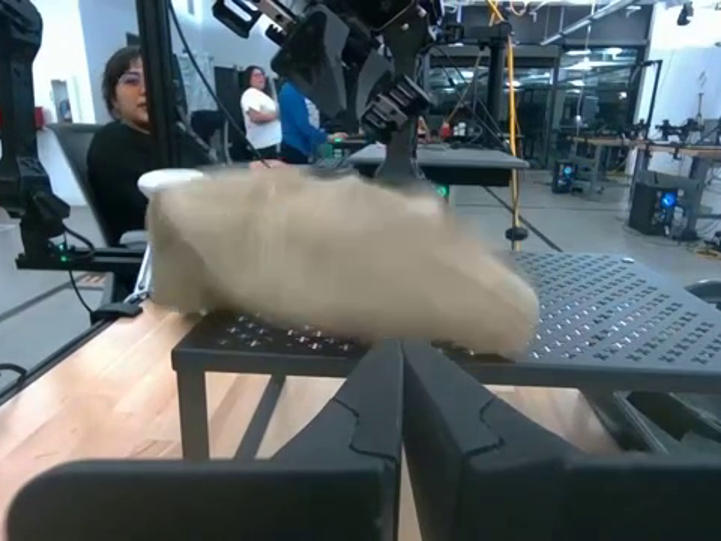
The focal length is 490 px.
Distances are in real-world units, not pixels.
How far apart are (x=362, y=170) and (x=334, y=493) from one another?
1191 mm

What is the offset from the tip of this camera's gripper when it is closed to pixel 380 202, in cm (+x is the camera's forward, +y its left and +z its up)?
(14.7, -0.1, 5.5)

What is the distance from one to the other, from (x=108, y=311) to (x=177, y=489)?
2.176 ft

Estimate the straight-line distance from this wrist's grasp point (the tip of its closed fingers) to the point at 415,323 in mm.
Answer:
139

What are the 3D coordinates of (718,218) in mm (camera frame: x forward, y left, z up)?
(4168, -3068, 444)

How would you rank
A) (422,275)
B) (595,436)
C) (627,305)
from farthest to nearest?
(595,436) > (627,305) > (422,275)

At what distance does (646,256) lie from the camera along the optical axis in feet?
12.58

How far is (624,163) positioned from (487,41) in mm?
5086

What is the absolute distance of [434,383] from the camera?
8.1cm

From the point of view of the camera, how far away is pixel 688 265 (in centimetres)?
362.5

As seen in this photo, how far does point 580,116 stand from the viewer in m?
5.12

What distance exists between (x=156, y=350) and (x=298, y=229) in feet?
1.17

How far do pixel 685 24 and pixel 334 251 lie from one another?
18.464 ft

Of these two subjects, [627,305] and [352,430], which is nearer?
[352,430]

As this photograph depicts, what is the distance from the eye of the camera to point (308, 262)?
0.25 m

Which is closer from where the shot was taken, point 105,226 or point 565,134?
point 105,226

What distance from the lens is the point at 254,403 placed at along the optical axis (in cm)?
44.2

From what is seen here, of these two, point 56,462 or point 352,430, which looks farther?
point 56,462

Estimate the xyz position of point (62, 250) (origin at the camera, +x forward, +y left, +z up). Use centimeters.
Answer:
(78.7, 48.8, 3.3)

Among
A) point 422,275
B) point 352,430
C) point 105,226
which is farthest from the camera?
point 105,226

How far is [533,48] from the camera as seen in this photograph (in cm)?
491.7

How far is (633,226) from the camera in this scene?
4.75 meters

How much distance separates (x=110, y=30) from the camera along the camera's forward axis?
164.83 inches

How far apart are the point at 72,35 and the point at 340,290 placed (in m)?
4.92

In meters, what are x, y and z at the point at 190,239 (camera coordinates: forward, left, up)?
(0.269, 0.095, 0.017)

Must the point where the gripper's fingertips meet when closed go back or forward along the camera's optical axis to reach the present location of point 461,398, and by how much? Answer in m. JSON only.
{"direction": "back", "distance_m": 0.035}

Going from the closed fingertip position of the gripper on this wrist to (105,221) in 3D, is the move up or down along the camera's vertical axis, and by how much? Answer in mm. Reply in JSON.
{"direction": "up", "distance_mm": 113}
